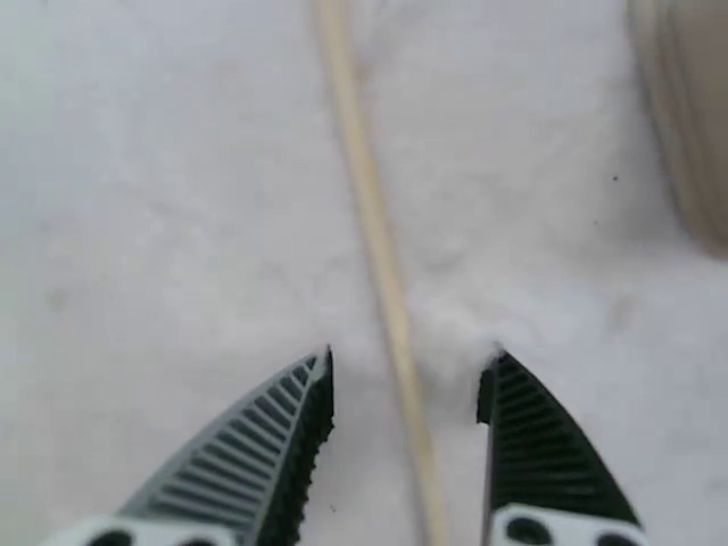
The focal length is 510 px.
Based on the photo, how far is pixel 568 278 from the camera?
11.9cm

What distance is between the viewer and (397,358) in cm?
12.5

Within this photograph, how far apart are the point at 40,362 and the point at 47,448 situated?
25mm

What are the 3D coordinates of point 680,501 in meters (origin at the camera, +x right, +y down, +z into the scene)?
(0.080, 0.057, 0.129)

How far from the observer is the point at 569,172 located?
114 mm

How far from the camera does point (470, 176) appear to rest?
0.378 ft

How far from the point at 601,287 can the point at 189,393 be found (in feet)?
0.34

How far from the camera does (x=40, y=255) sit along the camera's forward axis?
124mm

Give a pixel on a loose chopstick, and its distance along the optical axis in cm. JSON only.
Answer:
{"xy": [380, 262], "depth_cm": 12.0}

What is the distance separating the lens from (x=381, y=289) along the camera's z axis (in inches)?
4.78

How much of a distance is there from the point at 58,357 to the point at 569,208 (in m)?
0.13

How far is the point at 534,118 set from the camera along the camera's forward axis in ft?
0.37

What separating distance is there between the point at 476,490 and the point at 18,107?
14.3 centimetres

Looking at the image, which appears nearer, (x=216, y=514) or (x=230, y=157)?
(x=216, y=514)

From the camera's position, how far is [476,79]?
0.362 feet

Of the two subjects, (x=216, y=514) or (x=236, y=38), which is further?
(x=236, y=38)

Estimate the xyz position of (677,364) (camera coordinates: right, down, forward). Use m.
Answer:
(0.074, 0.021, 0.122)
